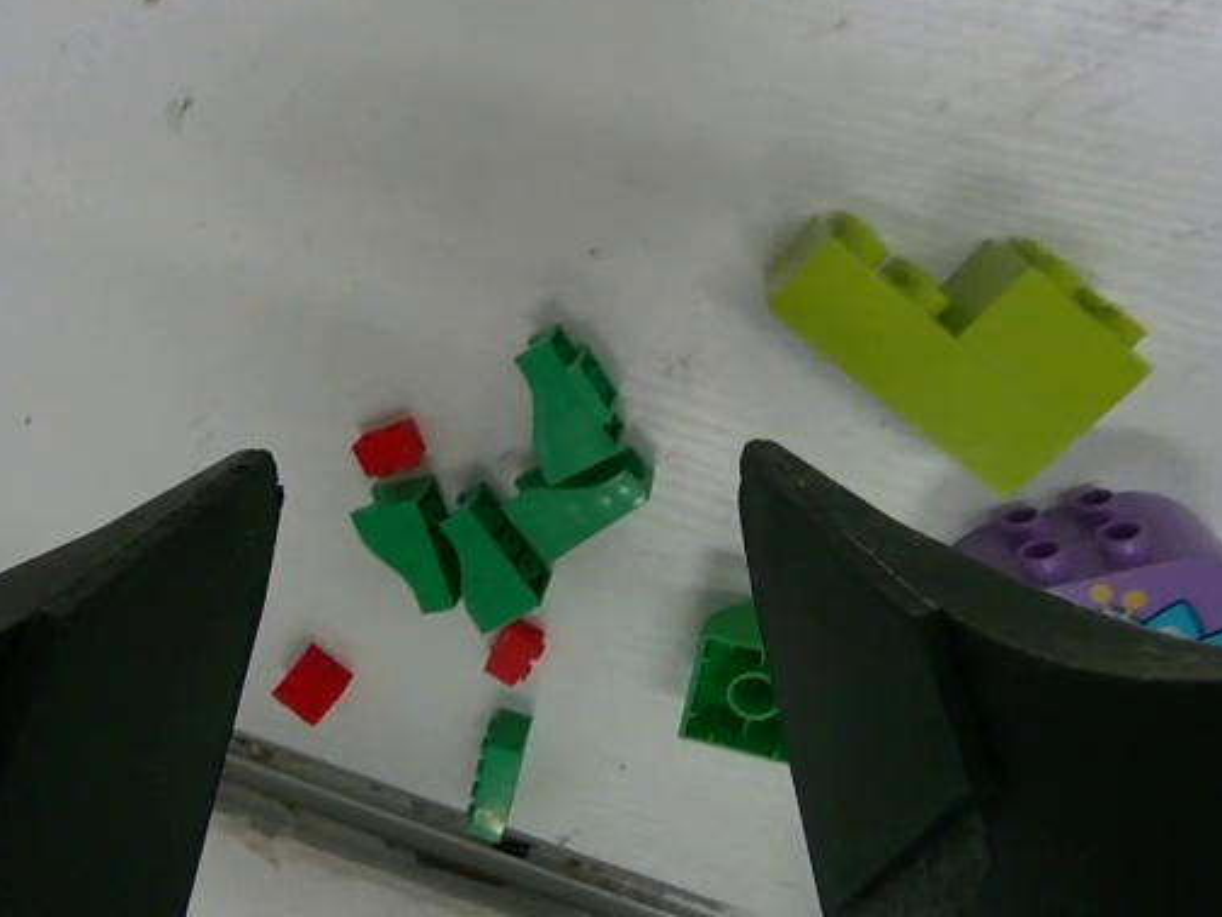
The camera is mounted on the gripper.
Suppose the green brick at 505,578 leans over sideways onto the tiny red brick at 318,680. Which side of the green brick at 505,578 should be propped, right or left, camera's view? Answer: left
In image pixels, stepping by dx = x of the lime stepped brick at 1002,360 minus x of the thin green lego at 398,527 moves you which way, left or right? Answer: right
If someone meant to list the tiny red brick at 318,680 and the green brick at 505,578 from left to right but mistakenly went right to left, which would they name first, the tiny red brick at 318,680 or the green brick at 505,578? Answer: the green brick
Should someone behind the camera, looking the same way, grab the thin green lego at 398,527 with their right or left hand if they want to reach across their body? Answer: right
